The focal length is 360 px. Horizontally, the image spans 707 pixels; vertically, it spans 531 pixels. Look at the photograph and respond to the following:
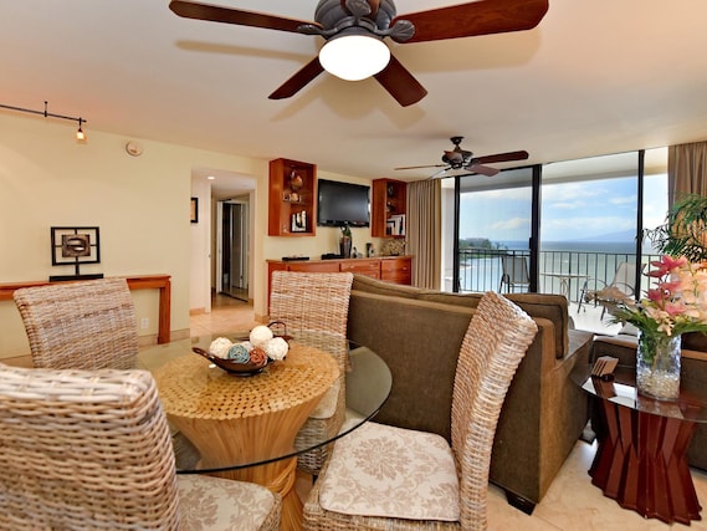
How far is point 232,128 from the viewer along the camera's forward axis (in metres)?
3.55

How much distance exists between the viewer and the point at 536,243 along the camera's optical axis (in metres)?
5.40

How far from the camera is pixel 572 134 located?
3.80 meters

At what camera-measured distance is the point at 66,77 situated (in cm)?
240

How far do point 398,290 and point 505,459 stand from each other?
3.21 ft

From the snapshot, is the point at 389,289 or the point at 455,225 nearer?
the point at 389,289

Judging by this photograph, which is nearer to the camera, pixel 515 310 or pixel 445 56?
pixel 515 310

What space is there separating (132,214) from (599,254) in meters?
6.56

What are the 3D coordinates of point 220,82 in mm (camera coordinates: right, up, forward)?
(-932, 1275, 2508)

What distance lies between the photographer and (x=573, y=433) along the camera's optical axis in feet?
6.62

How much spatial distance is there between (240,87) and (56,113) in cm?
184

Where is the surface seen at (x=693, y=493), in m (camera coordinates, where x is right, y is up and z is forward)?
(1.49, -1.00, 1.66)

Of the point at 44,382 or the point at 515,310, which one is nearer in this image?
the point at 44,382

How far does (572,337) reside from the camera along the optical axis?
2.23 meters

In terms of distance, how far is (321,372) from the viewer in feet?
4.42

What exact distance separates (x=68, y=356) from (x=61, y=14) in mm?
1640

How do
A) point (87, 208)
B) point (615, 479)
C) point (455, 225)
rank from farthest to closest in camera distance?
point (455, 225), point (87, 208), point (615, 479)

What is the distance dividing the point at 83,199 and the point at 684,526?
4884 mm

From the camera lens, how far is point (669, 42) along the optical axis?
206 centimetres

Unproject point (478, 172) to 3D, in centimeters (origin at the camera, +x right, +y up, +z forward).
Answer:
(147, 110, 436)

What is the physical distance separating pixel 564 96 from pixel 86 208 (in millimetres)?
4411

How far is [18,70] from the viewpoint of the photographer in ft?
7.51

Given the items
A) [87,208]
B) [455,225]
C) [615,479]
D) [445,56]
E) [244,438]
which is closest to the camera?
[244,438]
